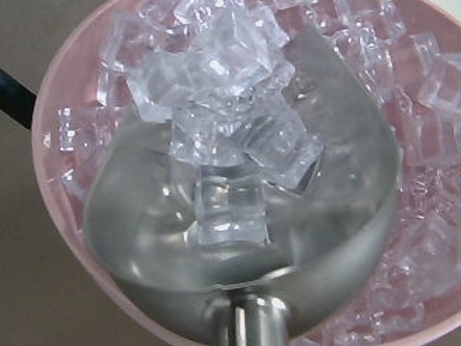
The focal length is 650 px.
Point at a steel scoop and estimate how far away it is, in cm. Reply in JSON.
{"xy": [242, 297], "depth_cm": 14.4}
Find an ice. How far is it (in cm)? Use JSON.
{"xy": [457, 85], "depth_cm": 27.9}
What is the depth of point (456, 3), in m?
0.413
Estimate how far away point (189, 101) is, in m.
0.202
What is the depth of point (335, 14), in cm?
30.3
